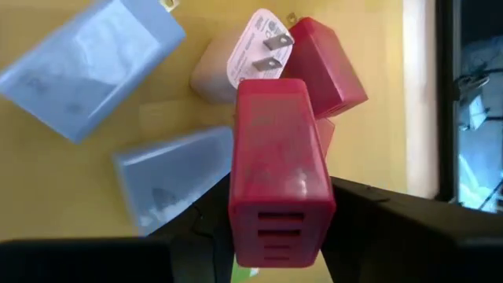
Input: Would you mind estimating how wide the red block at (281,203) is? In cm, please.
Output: about 2.6 centimetres
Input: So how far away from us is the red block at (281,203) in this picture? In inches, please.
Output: about 2.5 inches
